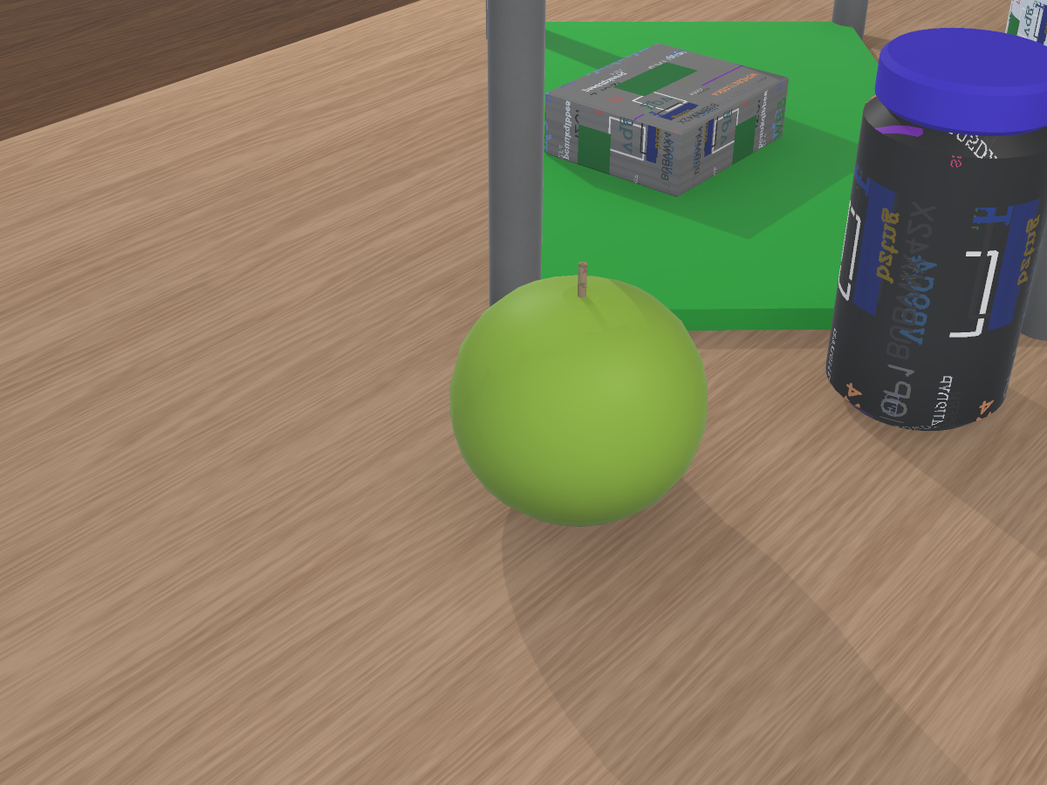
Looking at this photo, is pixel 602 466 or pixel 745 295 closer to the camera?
pixel 602 466

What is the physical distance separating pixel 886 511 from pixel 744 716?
10.1 cm

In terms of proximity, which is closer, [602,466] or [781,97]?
[602,466]

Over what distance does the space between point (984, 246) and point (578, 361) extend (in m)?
0.136

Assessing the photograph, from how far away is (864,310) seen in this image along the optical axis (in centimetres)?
44.8

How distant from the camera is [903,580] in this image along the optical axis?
15.74 inches

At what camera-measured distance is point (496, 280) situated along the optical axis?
19.56 inches

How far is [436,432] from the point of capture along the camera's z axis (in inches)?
18.15

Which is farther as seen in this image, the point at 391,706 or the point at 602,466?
the point at 602,466

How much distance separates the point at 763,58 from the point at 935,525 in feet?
1.264

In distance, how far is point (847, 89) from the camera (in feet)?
2.304

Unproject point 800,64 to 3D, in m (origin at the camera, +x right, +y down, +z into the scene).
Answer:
(0.146, -0.172, 0.732)

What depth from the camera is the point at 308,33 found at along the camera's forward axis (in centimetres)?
286.3

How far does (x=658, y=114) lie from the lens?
59.4cm

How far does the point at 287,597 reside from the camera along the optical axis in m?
0.392

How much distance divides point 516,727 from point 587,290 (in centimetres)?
12.5

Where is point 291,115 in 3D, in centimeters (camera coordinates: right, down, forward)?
(-11.5, -13.8, 69.2)
